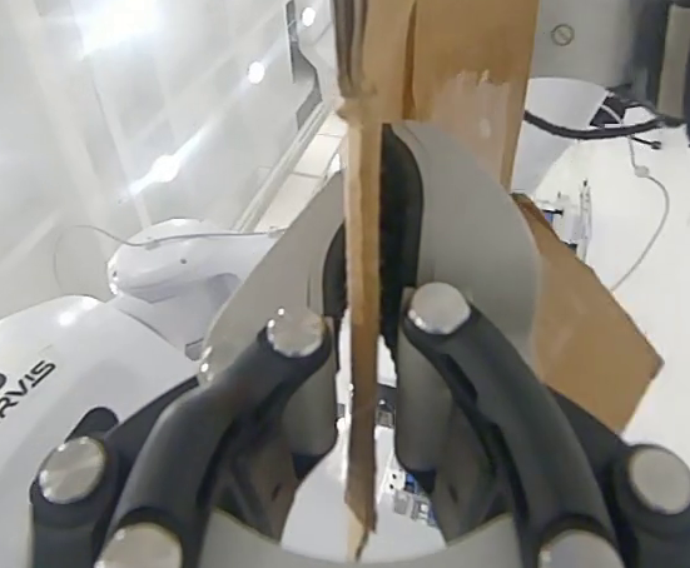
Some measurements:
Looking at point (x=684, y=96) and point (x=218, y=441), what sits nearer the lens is point (x=218, y=441).
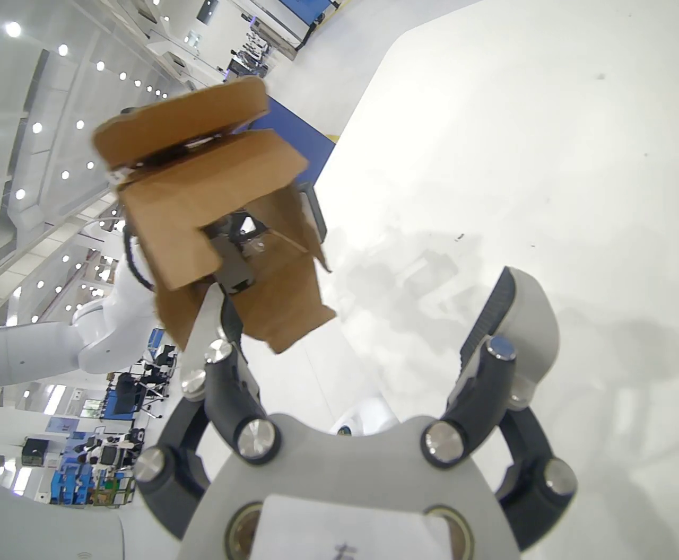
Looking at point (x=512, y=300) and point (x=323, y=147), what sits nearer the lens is point (x=512, y=300).
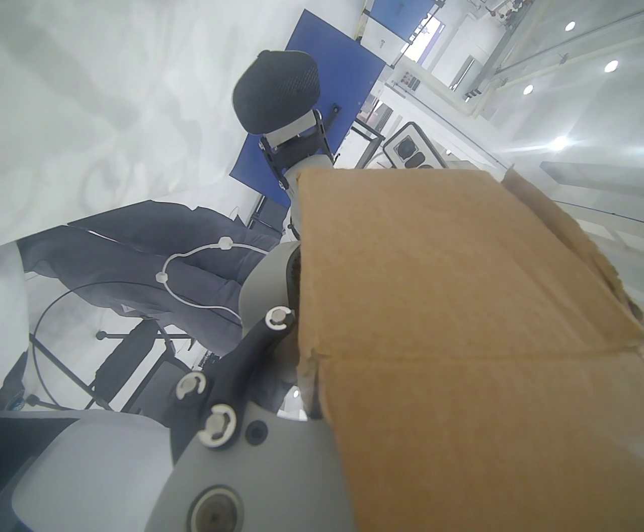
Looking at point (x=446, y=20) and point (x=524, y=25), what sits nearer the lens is point (x=524, y=25).
